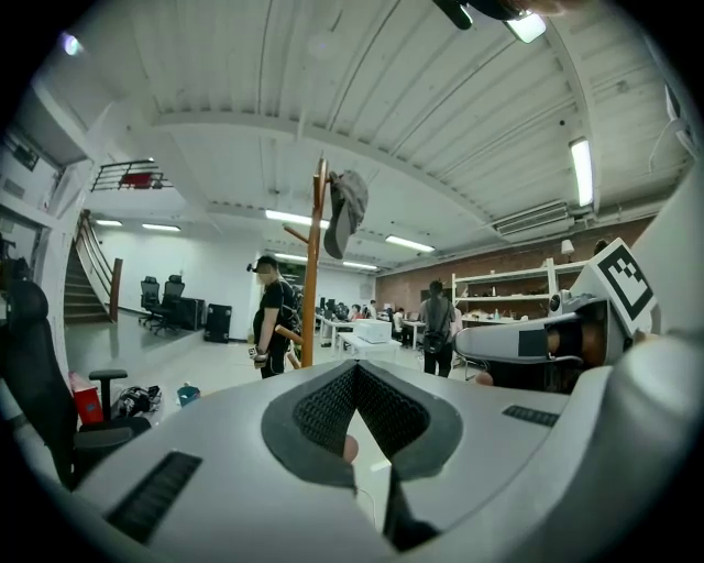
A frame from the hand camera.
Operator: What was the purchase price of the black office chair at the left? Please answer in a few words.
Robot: The photo cannot show that.
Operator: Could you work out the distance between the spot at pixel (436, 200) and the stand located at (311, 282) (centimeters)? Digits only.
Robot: 267
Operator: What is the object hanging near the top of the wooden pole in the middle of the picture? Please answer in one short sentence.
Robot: It is a grey cap.
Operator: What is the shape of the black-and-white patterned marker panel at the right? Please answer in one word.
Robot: Square
